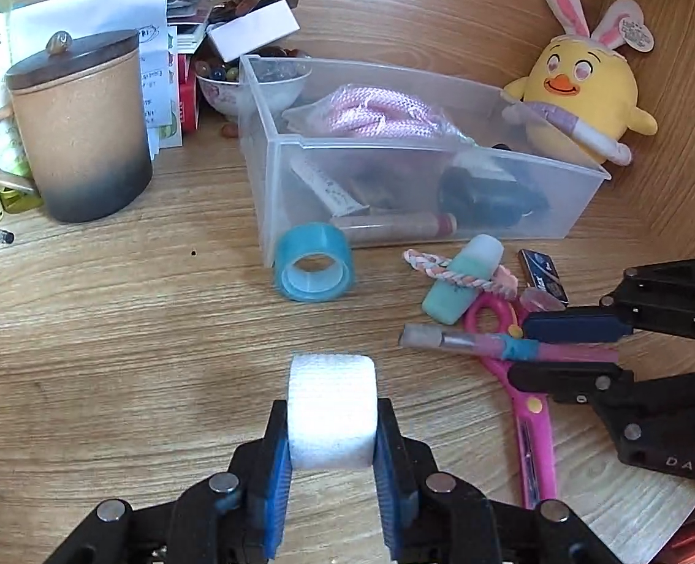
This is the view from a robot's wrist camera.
the surface at 284,551–the surface at 56,481 distance	0.100m
depth at the surface at 86,433	0.122m
distance from camera to the surface at 284,551	0.110m
front-most of the surface at 630,207, the surface at 336,394	the surface at 336,394
proximity winner the surface at 494,52 vs the surface at 56,481	the surface at 56,481
3D dist the surface at 494,52 to the surface at 336,394	0.491m
estimated depth of the surface at 12,258	0.176m
Euclidean distance the surface at 630,207 to the surface at 12,258	0.646m
